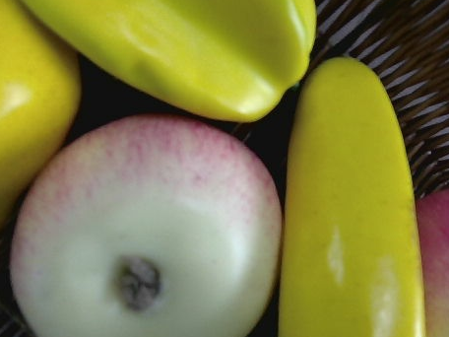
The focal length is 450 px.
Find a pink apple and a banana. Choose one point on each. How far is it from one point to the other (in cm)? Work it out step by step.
Pink apple: at (144, 259), depth ≈ 11.1 cm
Banana: at (352, 333), depth ≈ 10.8 cm
Gap across the image ≈ 5.3 cm
Depth gap = 11.1 - 10.8 = 0.3 cm
Total distance = sqrt(gap across the image^2 + depth gap^2) = sqrt(5.3^2 + 0.3^2) = 5.3 cm
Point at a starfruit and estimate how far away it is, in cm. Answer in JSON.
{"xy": [217, 44], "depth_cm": 11.6}
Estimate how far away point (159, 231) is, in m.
0.11
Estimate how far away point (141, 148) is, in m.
0.11
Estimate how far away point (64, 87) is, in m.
0.12
